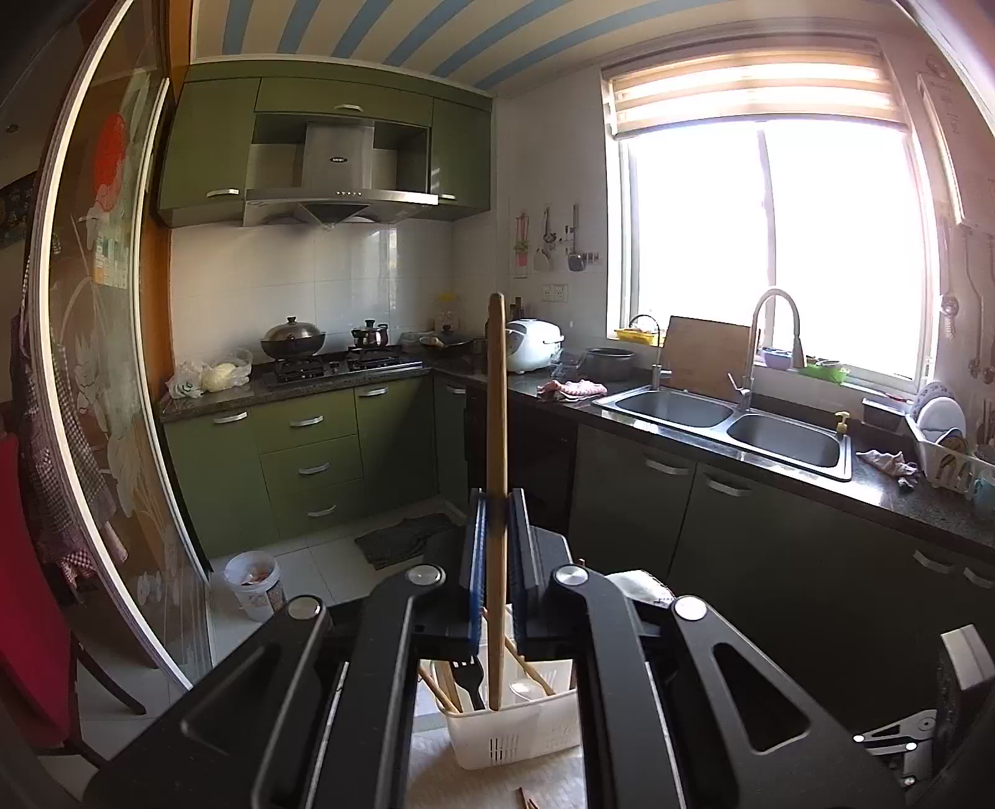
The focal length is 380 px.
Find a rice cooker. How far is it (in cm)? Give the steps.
Pixel: (533, 341)
Endpoints: (535, 319), (535, 369)
Span in the image = 369 - 319 = 50 px
Actual span ≈ 21.7 cm
Depth = focal length × actual span / span in the image = 380 × 21.7 / 50 = 164.9 cm
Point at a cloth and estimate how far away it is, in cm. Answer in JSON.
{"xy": [398, 543], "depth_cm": 170.1}
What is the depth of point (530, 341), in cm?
154.8
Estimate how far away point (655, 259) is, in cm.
149.2
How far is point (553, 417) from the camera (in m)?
1.21
